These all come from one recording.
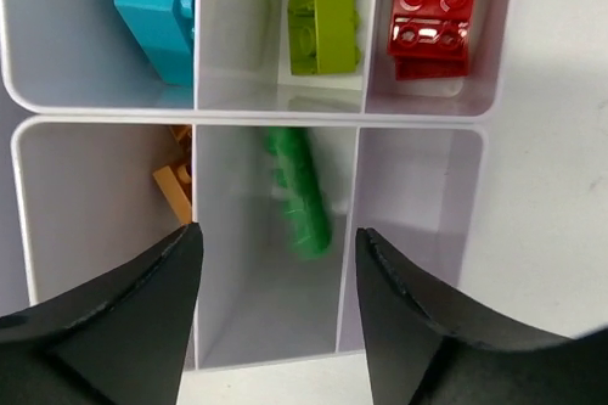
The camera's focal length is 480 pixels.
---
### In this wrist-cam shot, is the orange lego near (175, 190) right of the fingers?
No.

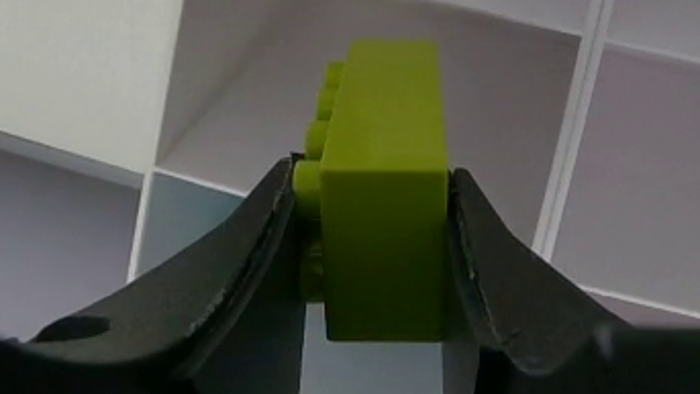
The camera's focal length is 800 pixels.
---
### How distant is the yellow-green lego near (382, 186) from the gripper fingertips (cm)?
About 2.6 cm from the yellow-green lego near (382, 186).

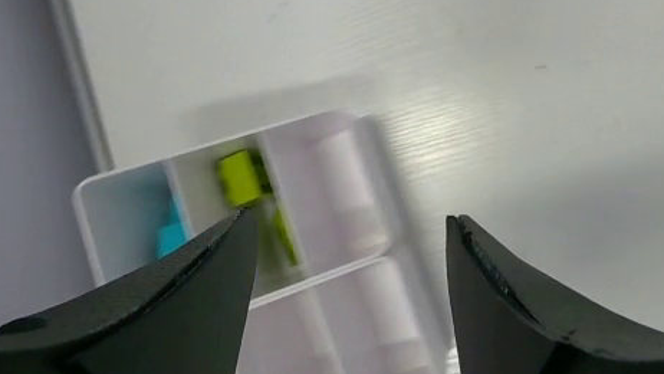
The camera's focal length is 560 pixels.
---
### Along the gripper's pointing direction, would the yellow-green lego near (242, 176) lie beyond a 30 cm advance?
No.

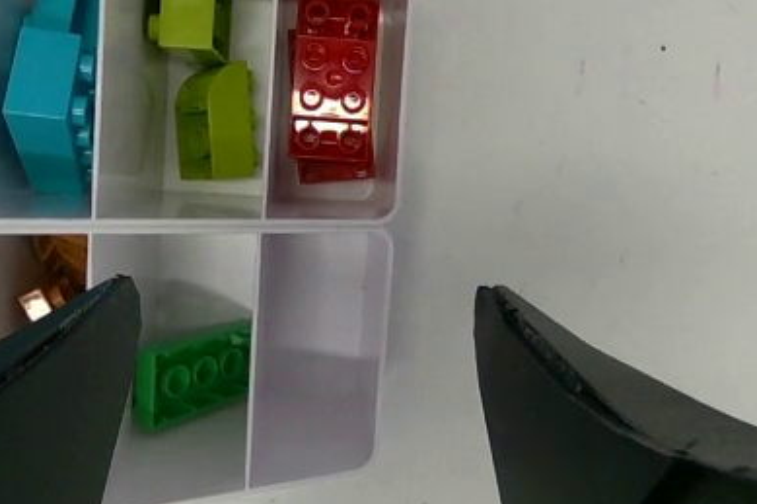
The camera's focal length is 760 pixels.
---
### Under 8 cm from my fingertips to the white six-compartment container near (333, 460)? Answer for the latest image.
No.

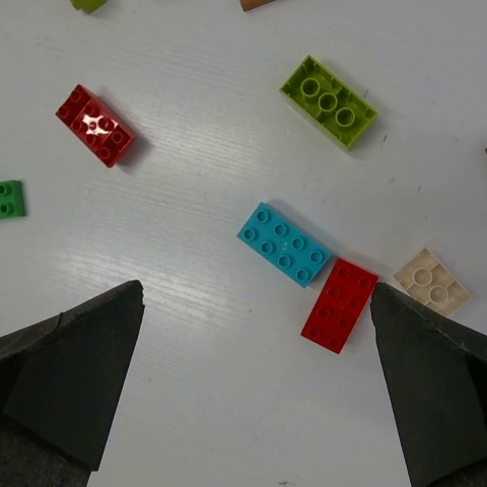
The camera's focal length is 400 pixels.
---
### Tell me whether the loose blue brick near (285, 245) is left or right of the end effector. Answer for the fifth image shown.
Looks like right.

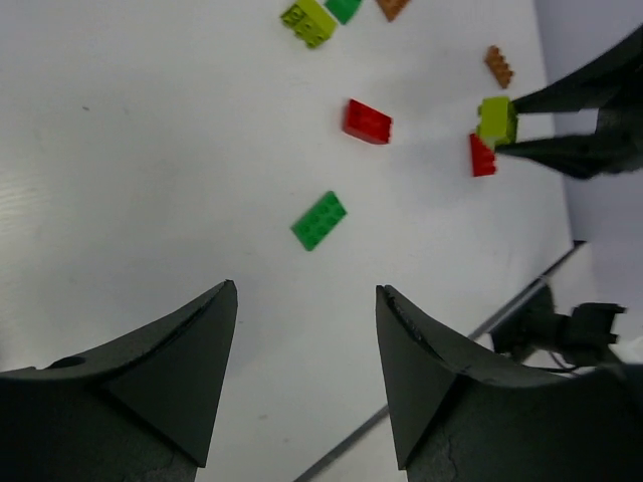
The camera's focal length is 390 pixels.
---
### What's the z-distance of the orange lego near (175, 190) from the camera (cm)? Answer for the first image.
The depth is 21.8 cm.

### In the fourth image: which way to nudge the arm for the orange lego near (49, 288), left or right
Left!

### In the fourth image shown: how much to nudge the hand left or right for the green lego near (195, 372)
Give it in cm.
Maybe 5.2 cm to the left.

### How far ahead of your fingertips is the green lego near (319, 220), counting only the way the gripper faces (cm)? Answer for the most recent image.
19.9 cm ahead.

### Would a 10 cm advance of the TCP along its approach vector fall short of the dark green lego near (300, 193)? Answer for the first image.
No.

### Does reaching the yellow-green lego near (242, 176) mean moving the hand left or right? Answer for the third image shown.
I'd say left.

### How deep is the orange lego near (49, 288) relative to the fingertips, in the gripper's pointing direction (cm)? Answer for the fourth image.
Looks like 8.0 cm.

